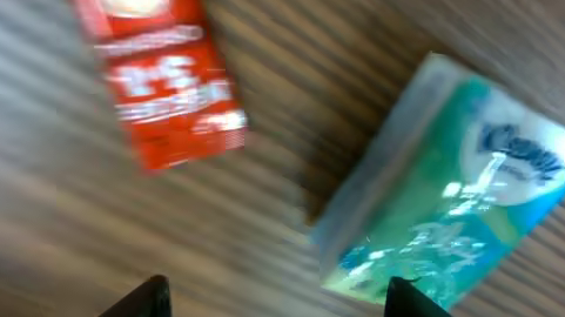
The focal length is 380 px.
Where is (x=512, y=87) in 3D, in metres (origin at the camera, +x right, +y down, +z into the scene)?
(0.071, -0.022, 0.118)

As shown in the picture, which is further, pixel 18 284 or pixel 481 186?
pixel 18 284

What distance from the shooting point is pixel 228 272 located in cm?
14.6

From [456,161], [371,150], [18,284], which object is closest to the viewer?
[456,161]

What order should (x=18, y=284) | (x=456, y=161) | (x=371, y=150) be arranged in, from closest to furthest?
(x=456, y=161) → (x=371, y=150) → (x=18, y=284)

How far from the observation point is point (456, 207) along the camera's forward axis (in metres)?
0.100

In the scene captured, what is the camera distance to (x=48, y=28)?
100 mm

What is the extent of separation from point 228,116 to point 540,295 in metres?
0.155

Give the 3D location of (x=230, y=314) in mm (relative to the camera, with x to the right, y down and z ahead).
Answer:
(-21, 64, 157)

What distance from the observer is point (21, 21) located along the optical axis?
0.324 ft

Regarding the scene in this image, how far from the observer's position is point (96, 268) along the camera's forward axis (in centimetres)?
14.1

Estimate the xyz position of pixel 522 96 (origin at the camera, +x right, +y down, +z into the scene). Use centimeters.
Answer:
(7.5, -1.9, 11.9)

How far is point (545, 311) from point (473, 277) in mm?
87

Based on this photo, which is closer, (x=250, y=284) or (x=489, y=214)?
(x=489, y=214)

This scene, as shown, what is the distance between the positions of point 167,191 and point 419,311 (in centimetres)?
8.6

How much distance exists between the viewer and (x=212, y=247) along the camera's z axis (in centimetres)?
14.0

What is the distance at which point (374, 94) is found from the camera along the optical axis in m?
0.116

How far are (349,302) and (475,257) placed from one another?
0.064 m

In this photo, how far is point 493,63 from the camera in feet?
0.373

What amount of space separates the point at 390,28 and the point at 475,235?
0.203ft

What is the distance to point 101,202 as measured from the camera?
12.7 centimetres

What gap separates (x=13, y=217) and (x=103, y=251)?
0.032 meters
